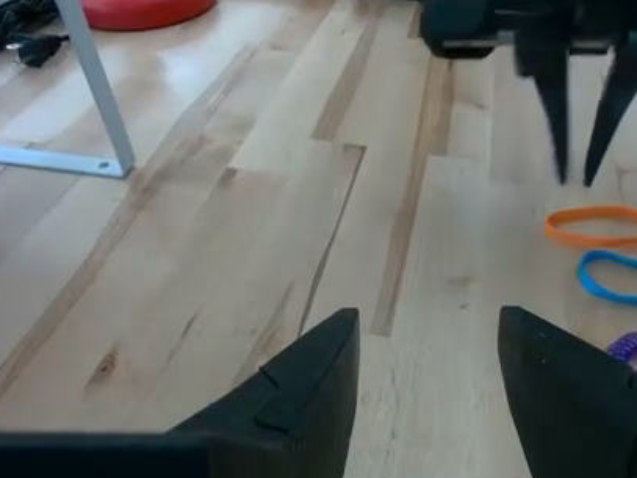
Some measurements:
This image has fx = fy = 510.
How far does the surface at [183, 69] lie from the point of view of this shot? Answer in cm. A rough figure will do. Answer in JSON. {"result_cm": 46}
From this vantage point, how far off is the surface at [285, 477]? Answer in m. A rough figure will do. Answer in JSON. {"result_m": 0.05}
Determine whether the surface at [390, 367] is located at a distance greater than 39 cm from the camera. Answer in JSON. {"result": false}
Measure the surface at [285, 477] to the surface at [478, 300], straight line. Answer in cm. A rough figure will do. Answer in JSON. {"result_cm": 23}
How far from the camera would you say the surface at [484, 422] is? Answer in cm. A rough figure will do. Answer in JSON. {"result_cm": 21}
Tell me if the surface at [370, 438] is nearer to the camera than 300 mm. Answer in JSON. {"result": true}
